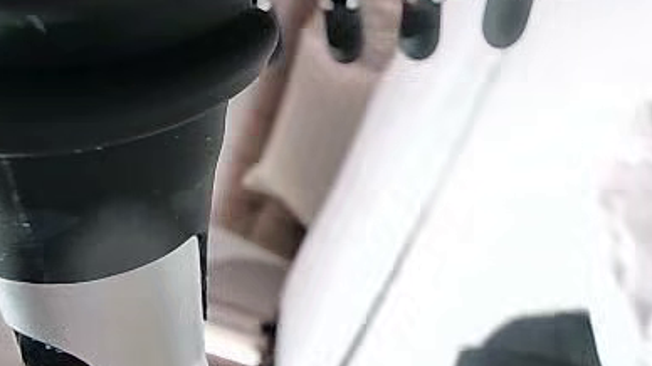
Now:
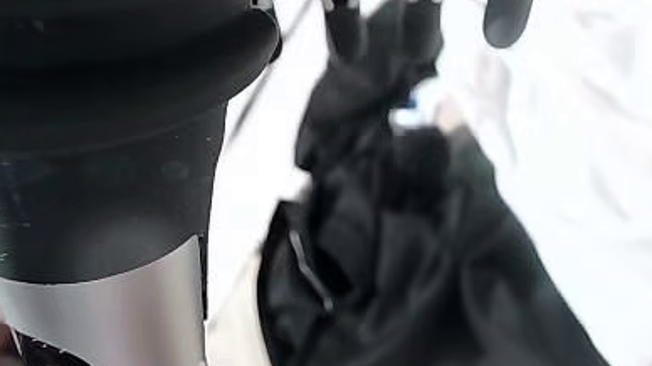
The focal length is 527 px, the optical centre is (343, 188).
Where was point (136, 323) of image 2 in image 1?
on the gripper
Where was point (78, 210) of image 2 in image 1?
on the gripper
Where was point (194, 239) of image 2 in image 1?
on the gripper
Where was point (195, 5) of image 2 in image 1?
on the gripper
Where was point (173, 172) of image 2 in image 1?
on the gripper
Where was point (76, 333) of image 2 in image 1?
on the gripper
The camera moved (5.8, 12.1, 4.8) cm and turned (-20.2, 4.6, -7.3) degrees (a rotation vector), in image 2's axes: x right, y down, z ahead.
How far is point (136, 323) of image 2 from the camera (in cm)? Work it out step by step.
Match in image 1: it moves with the camera, so can't triangulate
Estimated depth: about 8.4 cm
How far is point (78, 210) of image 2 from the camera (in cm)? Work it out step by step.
Match in image 1: it moves with the camera, so can't triangulate
Estimated depth: about 6.7 cm
